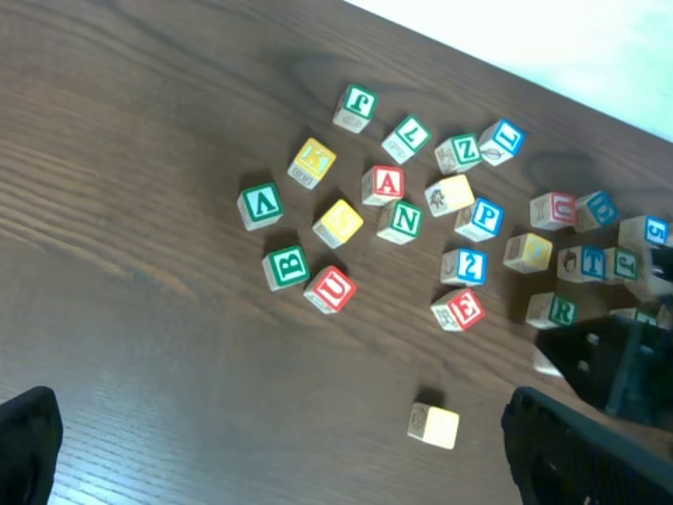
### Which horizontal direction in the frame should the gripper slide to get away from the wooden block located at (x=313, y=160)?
left

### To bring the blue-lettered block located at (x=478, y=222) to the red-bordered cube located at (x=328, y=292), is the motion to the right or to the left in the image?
left

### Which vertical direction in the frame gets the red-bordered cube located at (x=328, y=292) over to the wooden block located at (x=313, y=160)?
up

